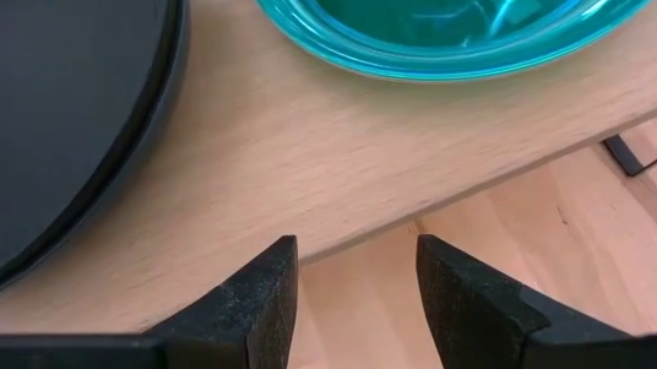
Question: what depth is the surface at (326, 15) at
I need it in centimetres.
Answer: 15.0 cm

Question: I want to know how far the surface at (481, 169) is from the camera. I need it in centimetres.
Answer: 12.7 cm

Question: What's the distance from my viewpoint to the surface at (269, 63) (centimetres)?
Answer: 15.7 cm

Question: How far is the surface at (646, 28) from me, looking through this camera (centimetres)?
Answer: 13.1 cm

